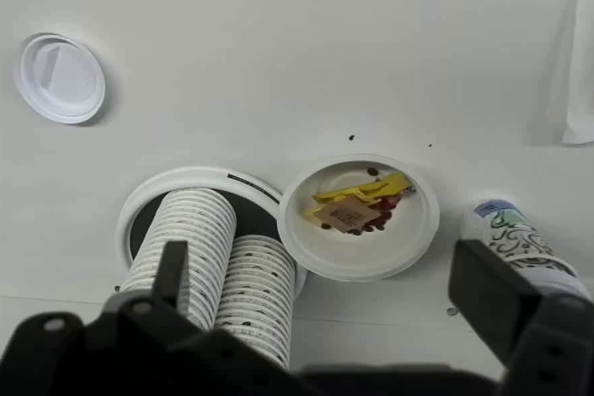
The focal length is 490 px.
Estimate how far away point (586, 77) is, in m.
0.423
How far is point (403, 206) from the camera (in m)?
0.512
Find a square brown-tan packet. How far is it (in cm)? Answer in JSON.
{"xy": [347, 213], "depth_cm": 51.4}
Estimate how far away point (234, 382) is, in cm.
8.4
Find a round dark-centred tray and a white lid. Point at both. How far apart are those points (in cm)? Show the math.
Round dark-centred tray: at (142, 191), depth ≈ 54.0 cm
White lid: at (63, 78), depth ≈ 50.8 cm
Gap across the image ≈ 13.9 cm
Depth gap = 54.0 - 50.8 = 3.2 cm
Total distance = √(gap across the image² + depth gap²) = √(13.9² + 3.2²) = 14.3 cm
